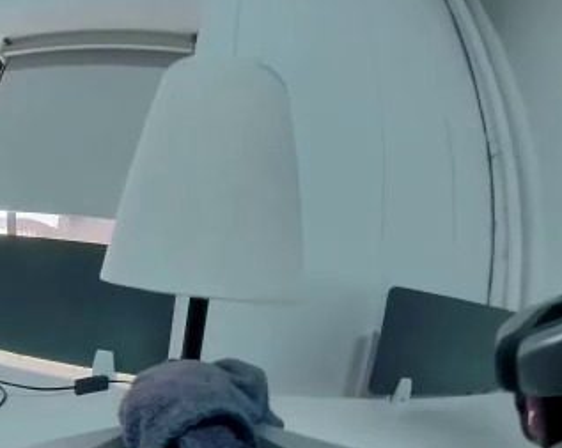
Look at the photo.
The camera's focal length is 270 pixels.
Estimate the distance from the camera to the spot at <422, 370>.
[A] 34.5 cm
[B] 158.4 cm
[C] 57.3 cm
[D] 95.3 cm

[C] 57.3 cm

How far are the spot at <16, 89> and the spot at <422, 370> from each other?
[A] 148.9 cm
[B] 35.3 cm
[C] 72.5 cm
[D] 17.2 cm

[A] 148.9 cm

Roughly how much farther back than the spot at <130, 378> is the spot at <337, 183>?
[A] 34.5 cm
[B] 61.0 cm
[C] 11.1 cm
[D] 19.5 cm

[A] 34.5 cm

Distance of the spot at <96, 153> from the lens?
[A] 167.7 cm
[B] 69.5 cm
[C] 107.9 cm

[B] 69.5 cm

